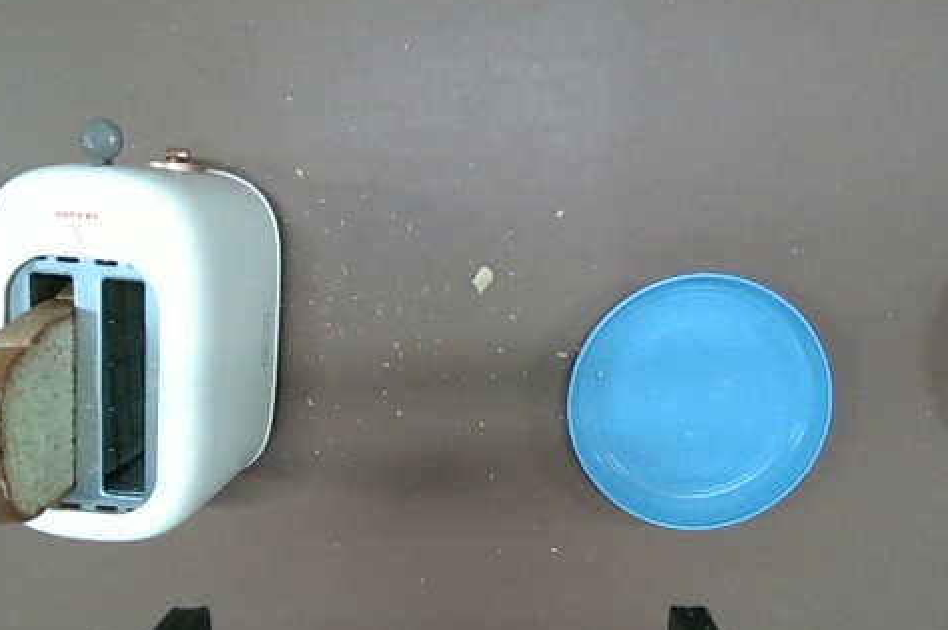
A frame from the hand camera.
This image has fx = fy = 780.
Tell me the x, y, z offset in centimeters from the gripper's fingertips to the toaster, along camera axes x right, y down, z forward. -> -17.3, -10.9, 26.5
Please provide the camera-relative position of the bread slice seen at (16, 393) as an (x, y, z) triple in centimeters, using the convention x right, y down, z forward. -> -23.9, 3.1, 38.6
